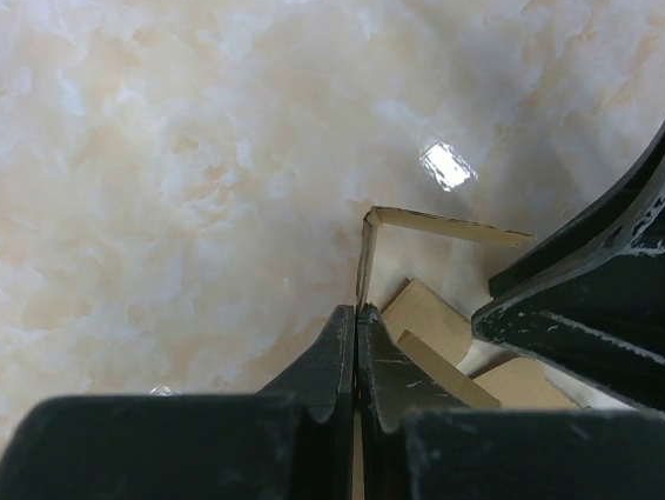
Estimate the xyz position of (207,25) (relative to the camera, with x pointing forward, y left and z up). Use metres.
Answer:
(0.217, 0.058, 0.104)

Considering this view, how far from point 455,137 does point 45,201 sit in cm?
19.7

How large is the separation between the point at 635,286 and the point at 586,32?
0.468 feet

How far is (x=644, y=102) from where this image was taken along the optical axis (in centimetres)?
21.9

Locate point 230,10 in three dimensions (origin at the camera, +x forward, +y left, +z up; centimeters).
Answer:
(21.7, 4.7, 11.1)

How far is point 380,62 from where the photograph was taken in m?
0.218

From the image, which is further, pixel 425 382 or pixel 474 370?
pixel 474 370

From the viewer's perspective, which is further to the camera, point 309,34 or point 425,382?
point 309,34

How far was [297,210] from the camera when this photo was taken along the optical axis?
0.222 m

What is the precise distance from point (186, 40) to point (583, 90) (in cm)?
19.2

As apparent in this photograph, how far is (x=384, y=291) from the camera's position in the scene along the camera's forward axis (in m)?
0.224

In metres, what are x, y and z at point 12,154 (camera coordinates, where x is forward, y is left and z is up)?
(0.219, 0.149, 0.044)

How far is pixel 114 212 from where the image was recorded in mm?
221

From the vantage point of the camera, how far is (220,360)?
0.225 m

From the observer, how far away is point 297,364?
9.6 cm

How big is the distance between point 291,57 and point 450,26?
0.077m

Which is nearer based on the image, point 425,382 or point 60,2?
point 425,382

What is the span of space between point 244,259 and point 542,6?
0.188m

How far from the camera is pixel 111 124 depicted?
0.219 meters

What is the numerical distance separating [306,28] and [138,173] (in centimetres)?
10.4

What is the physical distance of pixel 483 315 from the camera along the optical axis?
0.191 m
